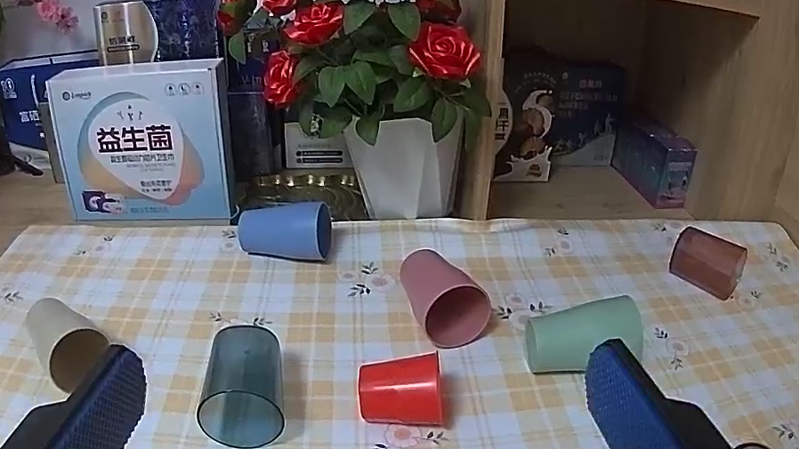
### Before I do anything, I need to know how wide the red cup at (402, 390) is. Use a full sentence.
A grasp on the red cup at (402, 390) requires a jaw opening of about 2.6 in.

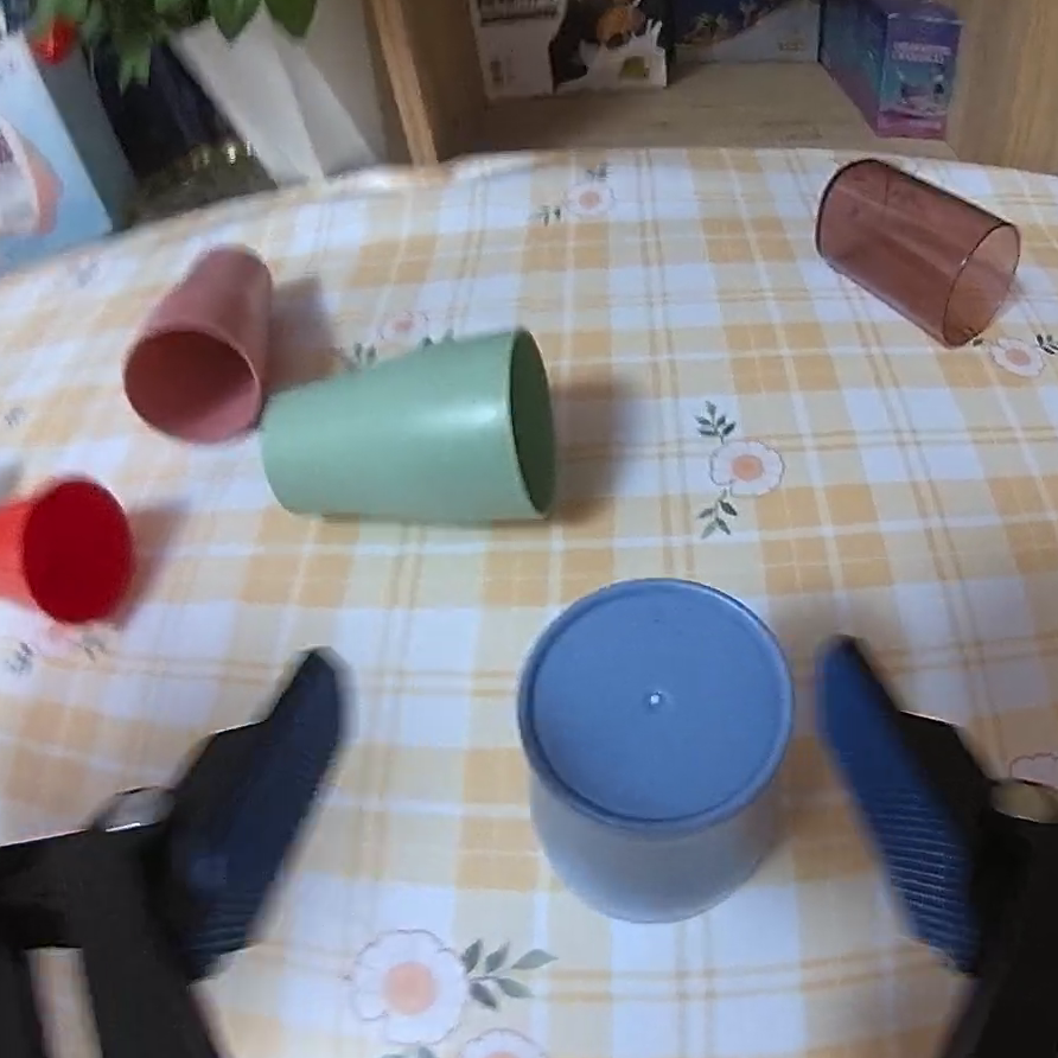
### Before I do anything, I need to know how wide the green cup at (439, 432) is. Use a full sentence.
A grasp on the green cup at (439, 432) requires a jaw opening of about 2.4 in.

